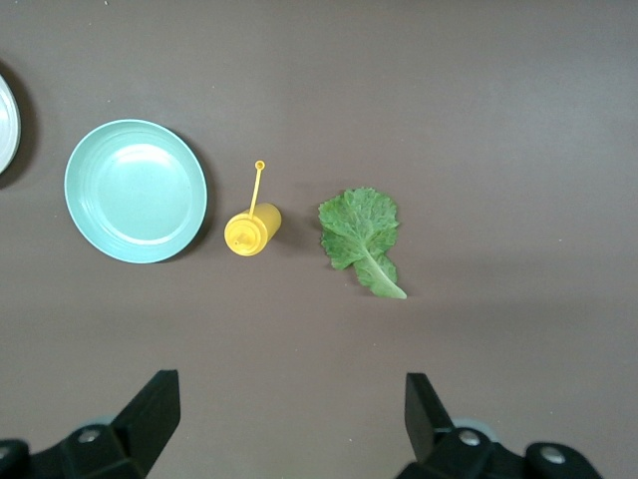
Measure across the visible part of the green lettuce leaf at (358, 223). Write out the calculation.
Real size ≈ 13.8 cm
Opposite edges: (355, 189), (365, 285)
Size in pixels = √((365 − 355)² + (285 − 189)²) = 97 px
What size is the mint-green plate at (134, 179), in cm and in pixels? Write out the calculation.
Real size ≈ 19.8 cm
Opposite edges: (136, 120), (136, 262)
Size in pixels = 262 − 120 = 142 px
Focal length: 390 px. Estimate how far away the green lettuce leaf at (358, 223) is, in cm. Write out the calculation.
Distance from the camera = focal length × real size / size in pixels = 390 × 13.8 / 97 = 55.5 cm
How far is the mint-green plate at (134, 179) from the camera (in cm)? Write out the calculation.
Distance from the camera = focal length × real size / size in pixels = 390 × 19.8 / 142 = 54.4 cm
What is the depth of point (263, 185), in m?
0.553
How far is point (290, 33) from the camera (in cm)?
51.7
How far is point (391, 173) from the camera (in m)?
0.548
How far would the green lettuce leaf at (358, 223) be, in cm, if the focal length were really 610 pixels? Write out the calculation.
Distance from the camera = focal length × real size / size in pixels = 610 × 13.8 / 97 = 86.8 cm
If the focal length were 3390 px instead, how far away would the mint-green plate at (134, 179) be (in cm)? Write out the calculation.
Distance from the camera = focal length × real size / size in pixels = 3390 × 19.8 / 142 = 472.7 cm
